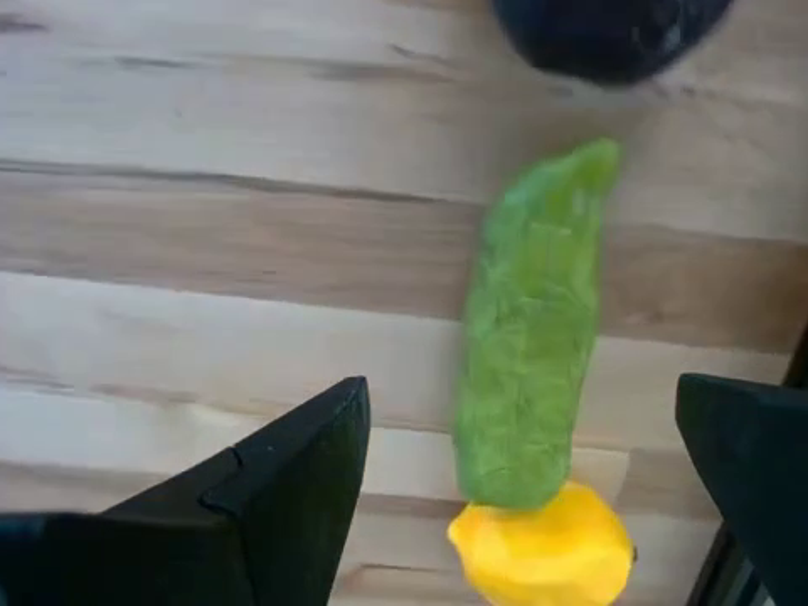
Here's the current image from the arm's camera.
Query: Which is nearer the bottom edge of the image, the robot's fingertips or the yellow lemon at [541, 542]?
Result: The yellow lemon at [541, 542] is nearer the bottom of the image than the robot's fingertips.
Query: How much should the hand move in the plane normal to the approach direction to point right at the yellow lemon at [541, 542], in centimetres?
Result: It's 1.5 cm right and 9.5 cm down.
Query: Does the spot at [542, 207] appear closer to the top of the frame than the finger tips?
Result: Yes.
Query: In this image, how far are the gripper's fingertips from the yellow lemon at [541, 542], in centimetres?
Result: I'd put it at 11.3 cm.
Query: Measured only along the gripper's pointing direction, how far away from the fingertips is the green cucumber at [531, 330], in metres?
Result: Around 0.048 m forward.
